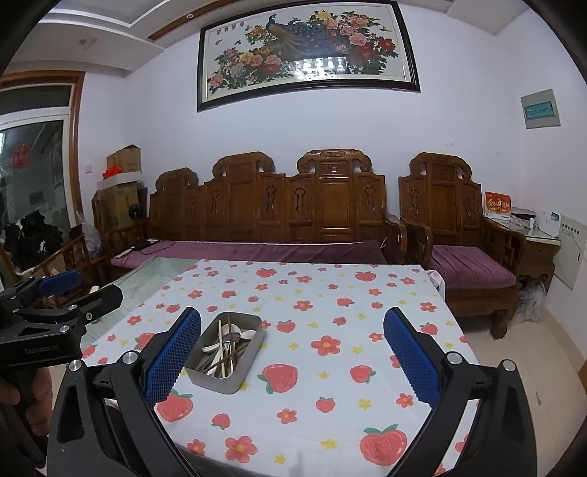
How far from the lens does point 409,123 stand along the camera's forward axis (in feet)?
4.191

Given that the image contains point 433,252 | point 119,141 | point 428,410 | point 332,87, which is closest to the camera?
point 428,410

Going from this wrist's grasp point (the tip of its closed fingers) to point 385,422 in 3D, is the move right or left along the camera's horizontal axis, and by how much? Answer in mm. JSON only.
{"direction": "right", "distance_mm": 158}

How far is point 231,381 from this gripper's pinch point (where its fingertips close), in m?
0.332

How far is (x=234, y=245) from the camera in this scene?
160.3cm

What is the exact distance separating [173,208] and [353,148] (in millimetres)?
1598

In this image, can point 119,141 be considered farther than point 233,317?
Yes

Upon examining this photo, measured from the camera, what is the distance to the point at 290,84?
54.17 inches

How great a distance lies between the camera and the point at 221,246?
158.6 cm

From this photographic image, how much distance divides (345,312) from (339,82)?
1555mm

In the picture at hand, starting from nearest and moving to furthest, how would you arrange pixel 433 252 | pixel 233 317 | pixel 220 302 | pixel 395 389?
1. pixel 395 389
2. pixel 233 317
3. pixel 220 302
4. pixel 433 252

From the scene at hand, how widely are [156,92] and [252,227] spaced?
1831 millimetres

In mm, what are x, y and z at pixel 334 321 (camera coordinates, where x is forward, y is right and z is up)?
(577, 112, -197)

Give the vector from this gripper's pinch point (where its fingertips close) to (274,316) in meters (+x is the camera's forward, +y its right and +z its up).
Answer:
(0.485, -0.052, -0.157)

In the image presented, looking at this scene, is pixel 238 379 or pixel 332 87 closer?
pixel 238 379

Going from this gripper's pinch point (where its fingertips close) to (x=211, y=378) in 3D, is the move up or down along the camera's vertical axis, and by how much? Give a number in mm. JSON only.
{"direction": "down", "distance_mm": 207}

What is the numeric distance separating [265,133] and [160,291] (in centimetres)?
134.3

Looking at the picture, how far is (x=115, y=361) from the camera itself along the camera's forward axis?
15.60 inches

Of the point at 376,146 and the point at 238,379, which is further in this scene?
the point at 376,146

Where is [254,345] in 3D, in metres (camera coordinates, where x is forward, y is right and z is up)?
(0.461, -0.083, -0.215)

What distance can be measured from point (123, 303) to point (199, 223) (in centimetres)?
119.5

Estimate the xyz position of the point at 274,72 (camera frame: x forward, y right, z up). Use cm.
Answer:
(136.2, -13.7, 135.5)

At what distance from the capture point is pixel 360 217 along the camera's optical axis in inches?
58.32

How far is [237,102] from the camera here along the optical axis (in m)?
1.515

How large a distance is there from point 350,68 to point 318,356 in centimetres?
177.8

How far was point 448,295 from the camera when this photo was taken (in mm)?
867

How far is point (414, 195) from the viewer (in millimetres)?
1380
